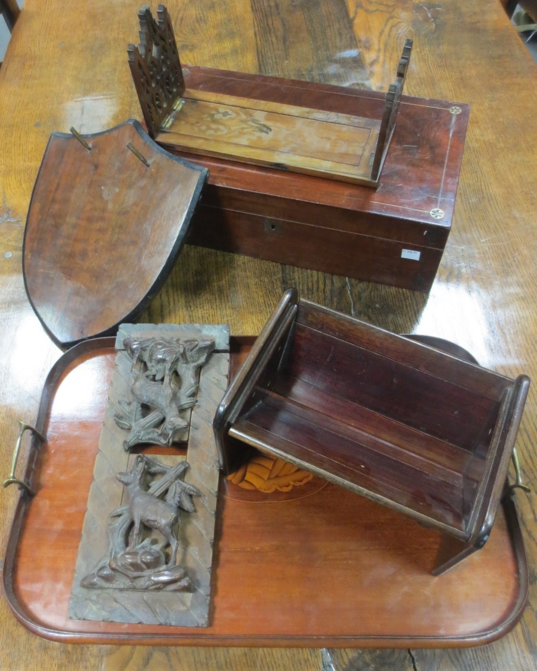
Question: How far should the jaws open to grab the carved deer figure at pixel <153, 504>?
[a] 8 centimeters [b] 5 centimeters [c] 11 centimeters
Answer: [a]

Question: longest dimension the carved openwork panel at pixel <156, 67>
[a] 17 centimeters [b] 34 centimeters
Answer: [a]

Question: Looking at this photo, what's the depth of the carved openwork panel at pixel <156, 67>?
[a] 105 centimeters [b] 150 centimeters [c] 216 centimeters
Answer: [a]

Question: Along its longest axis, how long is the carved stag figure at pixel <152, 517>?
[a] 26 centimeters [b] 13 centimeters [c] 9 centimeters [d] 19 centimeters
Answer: [b]

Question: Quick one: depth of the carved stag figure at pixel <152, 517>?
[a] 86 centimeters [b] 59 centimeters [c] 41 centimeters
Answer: [a]

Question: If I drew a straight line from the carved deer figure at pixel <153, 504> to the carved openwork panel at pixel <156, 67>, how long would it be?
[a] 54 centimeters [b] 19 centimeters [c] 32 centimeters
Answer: [a]

